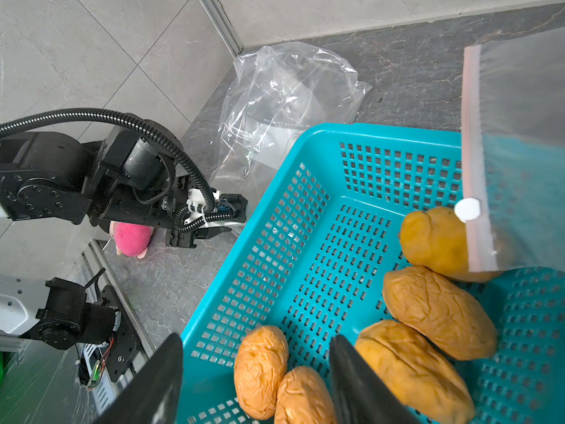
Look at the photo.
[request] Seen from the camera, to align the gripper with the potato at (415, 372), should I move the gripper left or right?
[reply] right
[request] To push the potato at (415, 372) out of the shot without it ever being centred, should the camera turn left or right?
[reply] left
